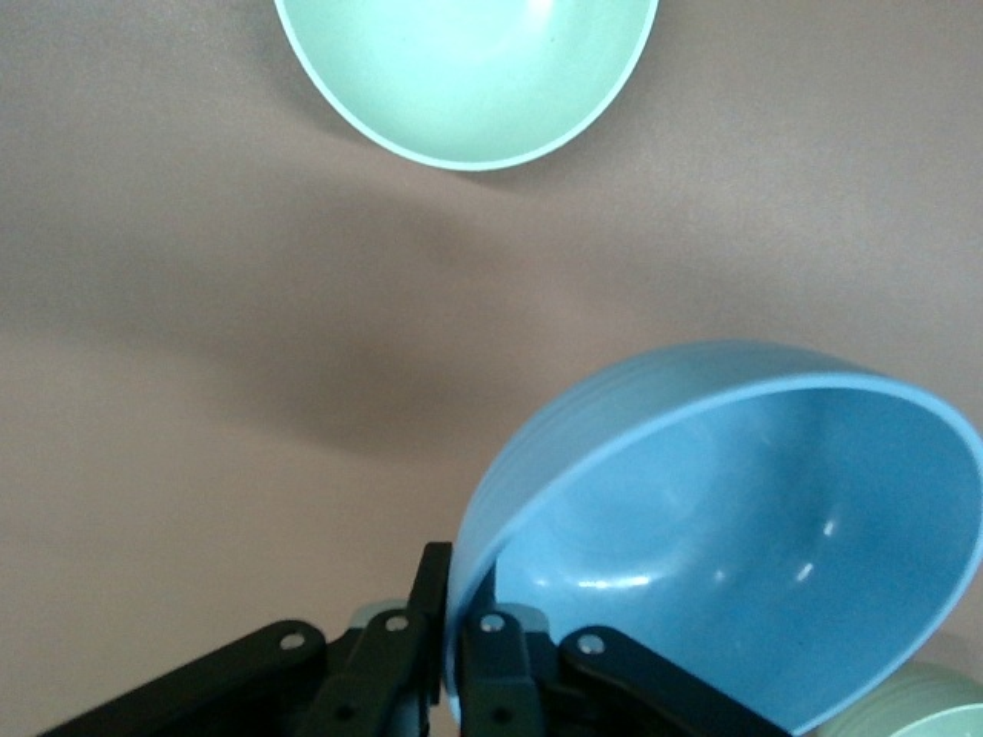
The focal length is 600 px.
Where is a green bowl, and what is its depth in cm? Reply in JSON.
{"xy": [472, 85], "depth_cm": 25.1}
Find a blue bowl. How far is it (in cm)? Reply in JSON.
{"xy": [759, 507], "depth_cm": 19.0}
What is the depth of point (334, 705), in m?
0.09
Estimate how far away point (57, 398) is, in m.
0.30
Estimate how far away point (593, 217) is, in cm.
29.2
